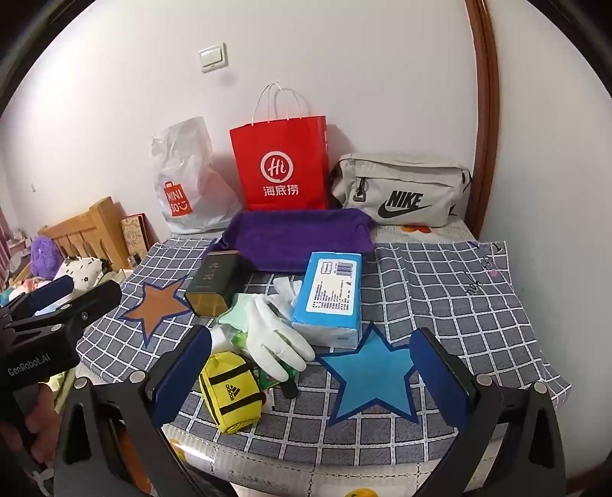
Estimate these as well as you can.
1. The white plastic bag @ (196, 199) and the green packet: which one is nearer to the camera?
green packet
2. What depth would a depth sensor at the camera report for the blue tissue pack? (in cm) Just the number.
31.9
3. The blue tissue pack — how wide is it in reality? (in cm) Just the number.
9.1
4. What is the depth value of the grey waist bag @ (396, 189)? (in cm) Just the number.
53.1
